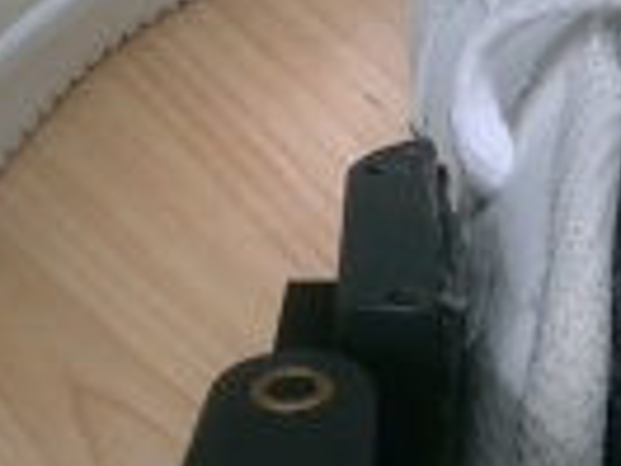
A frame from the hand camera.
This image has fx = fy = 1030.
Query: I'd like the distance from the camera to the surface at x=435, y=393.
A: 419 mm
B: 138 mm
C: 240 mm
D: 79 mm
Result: D: 79 mm
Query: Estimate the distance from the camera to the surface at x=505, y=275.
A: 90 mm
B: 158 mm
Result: A: 90 mm
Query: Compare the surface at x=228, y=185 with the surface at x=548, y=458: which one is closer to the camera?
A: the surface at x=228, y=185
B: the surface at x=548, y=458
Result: B: the surface at x=548, y=458
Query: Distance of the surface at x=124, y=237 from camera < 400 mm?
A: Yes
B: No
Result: A: Yes
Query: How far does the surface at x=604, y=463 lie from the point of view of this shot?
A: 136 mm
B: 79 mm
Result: B: 79 mm
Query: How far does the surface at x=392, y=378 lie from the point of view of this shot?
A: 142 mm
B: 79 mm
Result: B: 79 mm
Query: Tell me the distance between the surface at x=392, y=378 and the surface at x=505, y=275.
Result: 17 mm.
